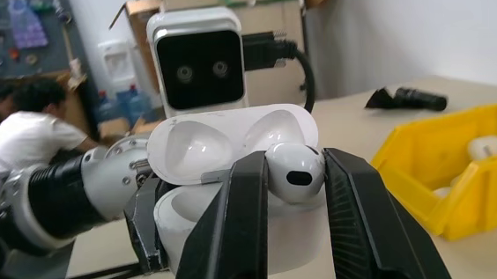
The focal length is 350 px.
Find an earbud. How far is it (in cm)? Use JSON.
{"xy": [295, 165], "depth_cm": 9.5}
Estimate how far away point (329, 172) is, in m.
0.091
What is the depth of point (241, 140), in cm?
13.9
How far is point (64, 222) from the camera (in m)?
0.252
